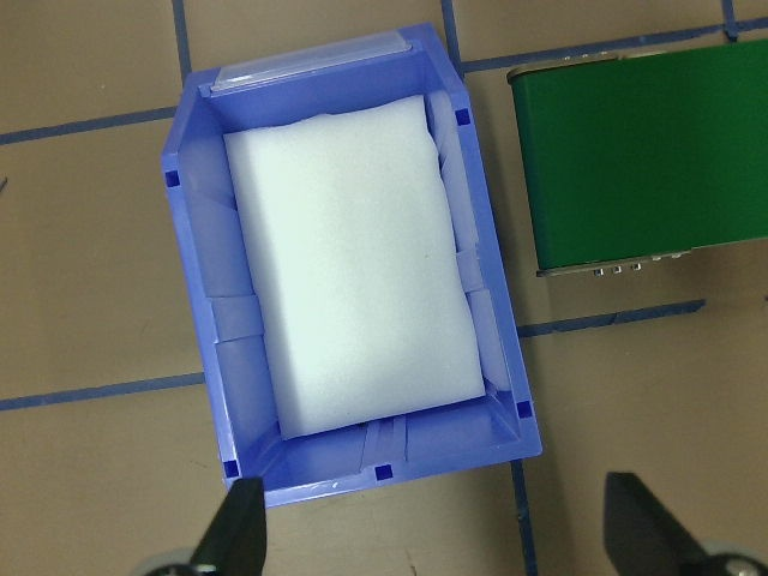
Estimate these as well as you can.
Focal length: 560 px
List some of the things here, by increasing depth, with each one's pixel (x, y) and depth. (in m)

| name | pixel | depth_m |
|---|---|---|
| blue plastic bin | [499, 426] | 0.386 |
| white foam sheet | [348, 238] | 0.456 |

